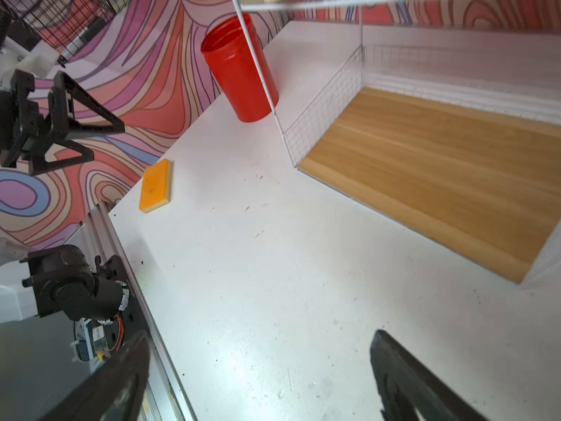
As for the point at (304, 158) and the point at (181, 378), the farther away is the point at (304, 158).
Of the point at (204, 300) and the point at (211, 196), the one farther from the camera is the point at (211, 196).
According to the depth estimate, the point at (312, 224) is 36.4 cm from the camera.
